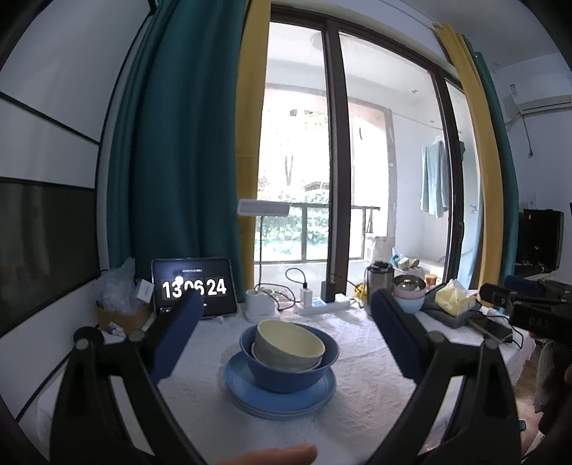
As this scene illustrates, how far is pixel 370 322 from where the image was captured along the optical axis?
1.917 ft

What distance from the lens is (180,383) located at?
30.1cm

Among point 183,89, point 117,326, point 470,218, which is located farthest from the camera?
point 470,218

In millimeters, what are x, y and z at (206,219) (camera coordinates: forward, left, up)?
(629, 233, 35)

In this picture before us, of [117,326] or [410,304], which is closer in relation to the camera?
[117,326]

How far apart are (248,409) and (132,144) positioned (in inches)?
30.10

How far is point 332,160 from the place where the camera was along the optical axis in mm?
854

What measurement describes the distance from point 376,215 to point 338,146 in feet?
6.14

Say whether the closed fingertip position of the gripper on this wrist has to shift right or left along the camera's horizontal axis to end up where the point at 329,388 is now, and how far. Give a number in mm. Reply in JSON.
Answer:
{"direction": "right", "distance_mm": 76}

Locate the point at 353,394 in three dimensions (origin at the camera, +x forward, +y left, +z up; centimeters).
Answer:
(30.2, -12.5, -29.7)

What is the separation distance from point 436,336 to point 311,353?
1.031ft

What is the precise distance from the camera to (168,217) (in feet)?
1.95

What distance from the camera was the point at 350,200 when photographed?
84.7 cm

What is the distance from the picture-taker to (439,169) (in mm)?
1596

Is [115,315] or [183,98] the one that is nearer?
[115,315]

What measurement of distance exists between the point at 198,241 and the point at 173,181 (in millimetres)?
203

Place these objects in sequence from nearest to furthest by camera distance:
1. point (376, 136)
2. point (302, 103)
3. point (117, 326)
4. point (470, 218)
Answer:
point (117, 326), point (302, 103), point (470, 218), point (376, 136)

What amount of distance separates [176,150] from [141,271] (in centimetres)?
40.5

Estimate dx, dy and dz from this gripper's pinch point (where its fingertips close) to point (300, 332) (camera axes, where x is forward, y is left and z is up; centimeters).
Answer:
(25.0, -3.1, -15.6)

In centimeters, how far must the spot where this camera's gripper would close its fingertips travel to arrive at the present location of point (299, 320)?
54.2

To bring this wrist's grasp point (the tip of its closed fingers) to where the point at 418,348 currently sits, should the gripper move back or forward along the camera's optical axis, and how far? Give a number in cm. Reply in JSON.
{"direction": "back", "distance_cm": 6.7}

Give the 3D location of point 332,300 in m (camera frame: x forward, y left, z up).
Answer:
(0.696, -0.159, -0.234)

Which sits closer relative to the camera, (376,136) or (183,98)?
(183,98)

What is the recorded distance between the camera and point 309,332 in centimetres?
38.1

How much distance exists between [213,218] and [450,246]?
129.7cm

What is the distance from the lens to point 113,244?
1.696ft

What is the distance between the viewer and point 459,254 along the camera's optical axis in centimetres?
104.2
